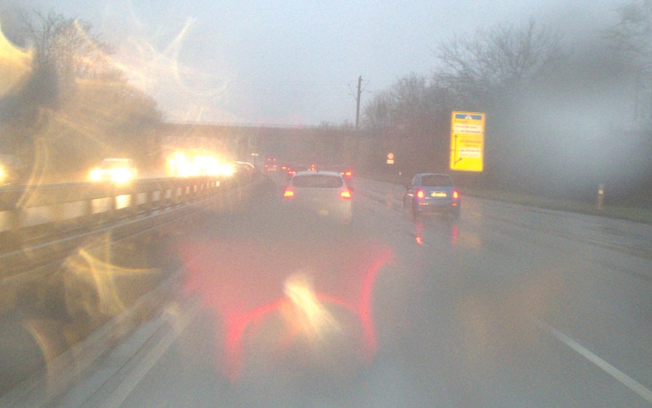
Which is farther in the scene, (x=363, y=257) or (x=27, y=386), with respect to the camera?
(x=363, y=257)

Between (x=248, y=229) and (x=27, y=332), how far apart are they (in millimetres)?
10869

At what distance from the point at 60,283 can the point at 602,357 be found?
6.15 m

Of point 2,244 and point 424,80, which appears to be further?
point 424,80

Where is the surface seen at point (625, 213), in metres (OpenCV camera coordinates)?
(11.30, 0.36, 29.96)

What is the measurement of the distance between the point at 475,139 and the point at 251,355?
5520 centimetres

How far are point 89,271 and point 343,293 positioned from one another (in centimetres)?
796

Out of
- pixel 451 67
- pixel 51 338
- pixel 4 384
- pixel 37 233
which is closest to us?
pixel 4 384

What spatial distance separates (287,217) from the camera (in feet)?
58.6

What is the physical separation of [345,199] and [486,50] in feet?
145

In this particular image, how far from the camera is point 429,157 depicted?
199ft

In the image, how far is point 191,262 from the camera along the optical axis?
12.5m

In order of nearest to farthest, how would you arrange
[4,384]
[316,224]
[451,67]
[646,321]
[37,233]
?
[4,384] < [646,321] < [37,233] < [316,224] < [451,67]

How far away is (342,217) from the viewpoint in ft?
58.8

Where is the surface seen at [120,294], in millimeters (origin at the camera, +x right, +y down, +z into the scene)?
(-2349, 976, 9194)

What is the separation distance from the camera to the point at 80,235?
9.33 meters

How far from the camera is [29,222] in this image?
8252 millimetres

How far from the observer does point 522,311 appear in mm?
59271

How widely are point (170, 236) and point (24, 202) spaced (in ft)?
30.2

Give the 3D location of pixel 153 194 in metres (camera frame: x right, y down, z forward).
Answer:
(-3.20, -0.17, 14.85)

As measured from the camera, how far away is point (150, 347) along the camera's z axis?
673 cm

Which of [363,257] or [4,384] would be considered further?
[363,257]

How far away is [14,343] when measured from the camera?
654 centimetres
